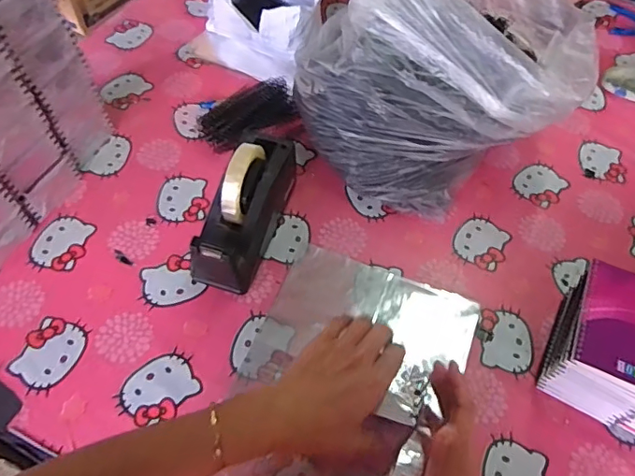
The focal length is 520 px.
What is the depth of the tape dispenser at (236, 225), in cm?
70.1
